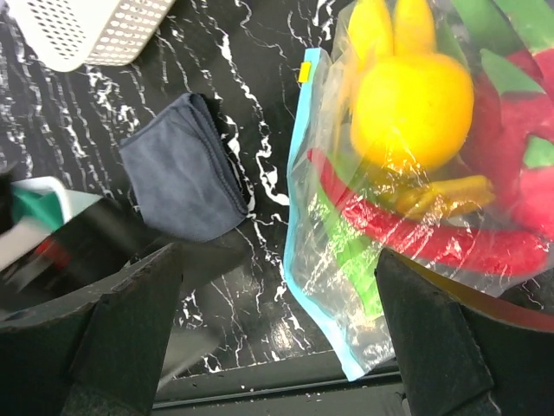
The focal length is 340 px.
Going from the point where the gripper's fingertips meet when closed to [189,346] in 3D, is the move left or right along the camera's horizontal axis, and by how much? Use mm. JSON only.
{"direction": "left", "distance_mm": 48}

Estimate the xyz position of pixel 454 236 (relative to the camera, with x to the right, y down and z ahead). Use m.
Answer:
(0.107, 0.015, 0.206)

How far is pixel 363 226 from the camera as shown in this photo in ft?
0.73

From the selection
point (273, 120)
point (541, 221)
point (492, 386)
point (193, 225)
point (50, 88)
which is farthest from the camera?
point (50, 88)

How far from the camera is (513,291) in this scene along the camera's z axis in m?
0.28

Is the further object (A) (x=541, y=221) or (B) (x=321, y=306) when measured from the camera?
(B) (x=321, y=306)

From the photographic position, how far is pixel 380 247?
22.2cm

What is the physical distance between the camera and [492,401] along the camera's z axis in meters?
0.07

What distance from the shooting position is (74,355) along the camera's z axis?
7.3 cm

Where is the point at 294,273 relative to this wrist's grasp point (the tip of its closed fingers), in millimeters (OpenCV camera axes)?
(12, 27, 105)

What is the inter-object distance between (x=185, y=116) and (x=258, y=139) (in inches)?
3.65

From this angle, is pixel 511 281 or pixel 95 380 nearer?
pixel 95 380

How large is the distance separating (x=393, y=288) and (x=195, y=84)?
37.0cm

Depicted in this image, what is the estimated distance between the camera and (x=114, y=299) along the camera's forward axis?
0.09m

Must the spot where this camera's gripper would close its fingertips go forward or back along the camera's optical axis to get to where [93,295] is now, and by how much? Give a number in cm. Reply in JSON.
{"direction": "back", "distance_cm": 5.8}

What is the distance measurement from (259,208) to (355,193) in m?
0.18

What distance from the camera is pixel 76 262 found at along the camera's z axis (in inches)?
9.08

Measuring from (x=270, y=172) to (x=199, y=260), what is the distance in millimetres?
155

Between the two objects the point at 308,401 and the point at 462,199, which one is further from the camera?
the point at 308,401

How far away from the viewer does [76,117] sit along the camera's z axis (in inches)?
21.09

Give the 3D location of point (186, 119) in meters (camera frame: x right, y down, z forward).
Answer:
(-0.110, -0.108, 0.395)

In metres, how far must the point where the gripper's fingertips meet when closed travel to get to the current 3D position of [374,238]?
0.10

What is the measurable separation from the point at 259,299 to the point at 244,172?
15.3 cm

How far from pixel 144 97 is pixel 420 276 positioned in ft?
1.49

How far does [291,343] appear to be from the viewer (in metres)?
0.39

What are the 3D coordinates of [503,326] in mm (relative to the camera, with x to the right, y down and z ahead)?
(44, 22, 66)

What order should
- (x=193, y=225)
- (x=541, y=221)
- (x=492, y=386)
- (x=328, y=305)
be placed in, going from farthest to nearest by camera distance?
(x=193, y=225), (x=328, y=305), (x=541, y=221), (x=492, y=386)
